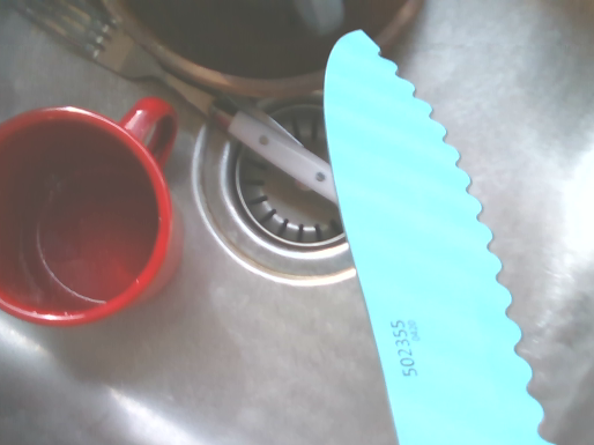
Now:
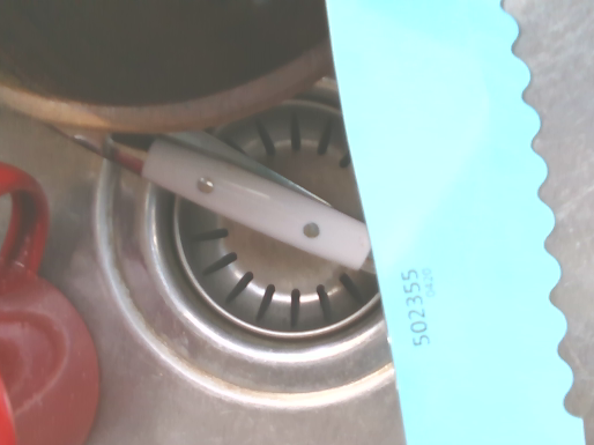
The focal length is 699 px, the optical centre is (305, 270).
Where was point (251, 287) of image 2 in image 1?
[275, 217]
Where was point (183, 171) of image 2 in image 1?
[254, 131]
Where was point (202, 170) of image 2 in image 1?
[263, 131]
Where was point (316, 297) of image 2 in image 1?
[313, 229]
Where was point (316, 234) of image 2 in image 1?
[322, 179]
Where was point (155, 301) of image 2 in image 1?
[220, 209]
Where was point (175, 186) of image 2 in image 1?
[246, 139]
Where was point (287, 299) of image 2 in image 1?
[295, 227]
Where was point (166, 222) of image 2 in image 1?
[234, 164]
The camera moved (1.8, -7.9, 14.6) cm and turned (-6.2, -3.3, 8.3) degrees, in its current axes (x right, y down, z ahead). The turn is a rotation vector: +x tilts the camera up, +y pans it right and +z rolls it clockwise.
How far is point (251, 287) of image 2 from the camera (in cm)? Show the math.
Same point in image 1: (275, 217)
Lens distortion: small
With the camera's turn undone = (275, 217) rotated by (6.2, 3.3, -8.3) degrees = (302, 142)
Disparity in y = 142 - 287 = -145 px
Pixels from centre = 142 - 270 = -128 px
Depth = (focal length * move down - pixels from centre * move ahead) / disparity = (699 * (-7.9) - (-128) * 14.6) / (-145) = (-5522.1 - (-1868.8)) / (-145) = -3653.3 / (-145) = 25.2 cm
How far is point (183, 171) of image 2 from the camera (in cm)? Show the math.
Same point in image 1: (254, 131)
Lens distortion: small
With the camera's turn undone = (254, 131) rotated by (6.2, 3.3, -8.3) degrees = (268, 57)
Disparity in y = 57 - 171 = -114 px
Pixels from centre = 57 - 270 = -213 px
Depth = (focal length * move down - pixels from centre * move ahead) / disparity = (699 * (-7.9) - (-213) * 14.6) / (-114) = (-5522.1 - (-3109.8)) / (-114) = -2412.3 / (-114) = 21.2 cm
